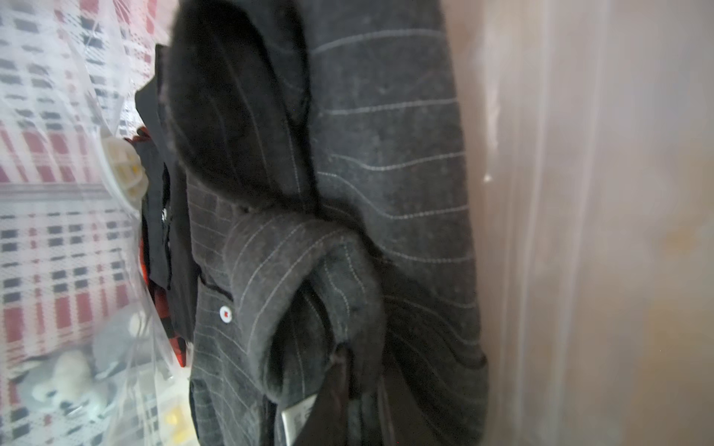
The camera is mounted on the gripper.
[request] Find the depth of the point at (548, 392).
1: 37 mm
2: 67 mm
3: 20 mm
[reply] 2: 67 mm
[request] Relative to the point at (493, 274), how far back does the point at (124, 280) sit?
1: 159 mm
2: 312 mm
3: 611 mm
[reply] 3: 611 mm
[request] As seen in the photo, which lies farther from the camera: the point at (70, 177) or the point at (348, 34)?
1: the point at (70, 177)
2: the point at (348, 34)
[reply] 1: the point at (70, 177)
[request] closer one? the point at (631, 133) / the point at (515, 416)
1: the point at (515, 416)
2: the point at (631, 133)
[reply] 2: the point at (631, 133)
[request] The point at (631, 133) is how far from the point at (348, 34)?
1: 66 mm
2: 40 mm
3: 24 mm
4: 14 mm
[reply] 1: 66 mm
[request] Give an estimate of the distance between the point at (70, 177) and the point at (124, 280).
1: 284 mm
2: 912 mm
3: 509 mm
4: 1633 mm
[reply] 1: 284 mm
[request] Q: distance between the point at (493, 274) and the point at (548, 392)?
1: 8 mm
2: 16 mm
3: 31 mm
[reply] 3: 31 mm
